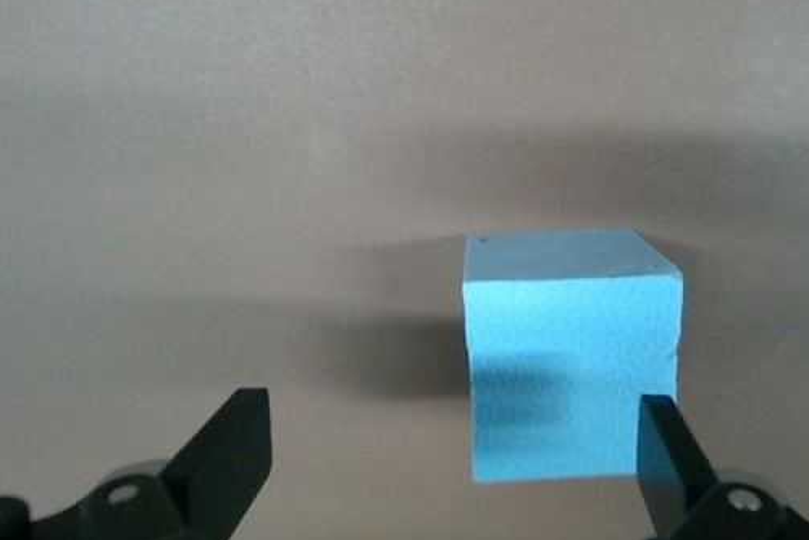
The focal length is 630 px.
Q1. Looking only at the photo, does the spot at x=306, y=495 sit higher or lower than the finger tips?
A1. lower

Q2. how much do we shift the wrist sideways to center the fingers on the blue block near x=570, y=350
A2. 3.0 cm to the right

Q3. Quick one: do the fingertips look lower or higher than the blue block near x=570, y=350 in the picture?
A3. lower

